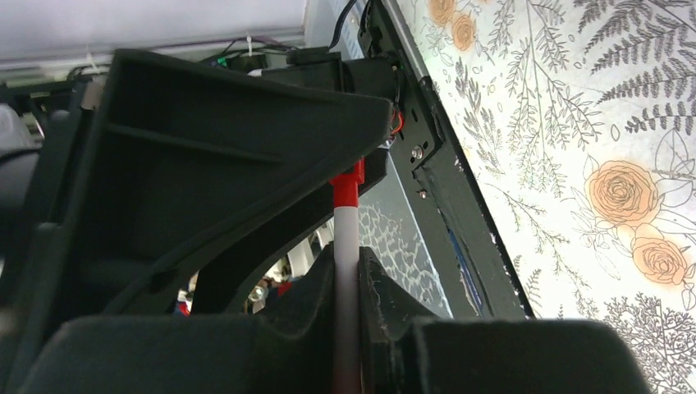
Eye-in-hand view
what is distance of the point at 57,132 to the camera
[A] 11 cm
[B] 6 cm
[A] 11 cm
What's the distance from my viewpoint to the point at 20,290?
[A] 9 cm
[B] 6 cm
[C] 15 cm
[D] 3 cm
[A] 9 cm
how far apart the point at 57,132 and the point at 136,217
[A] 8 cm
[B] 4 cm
[B] 4 cm
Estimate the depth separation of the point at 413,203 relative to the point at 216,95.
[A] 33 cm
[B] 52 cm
[A] 33 cm
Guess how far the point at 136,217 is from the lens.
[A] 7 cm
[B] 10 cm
[B] 10 cm
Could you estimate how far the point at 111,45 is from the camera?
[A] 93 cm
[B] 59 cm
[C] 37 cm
[B] 59 cm
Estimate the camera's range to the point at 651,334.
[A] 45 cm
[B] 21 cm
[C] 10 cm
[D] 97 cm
[B] 21 cm
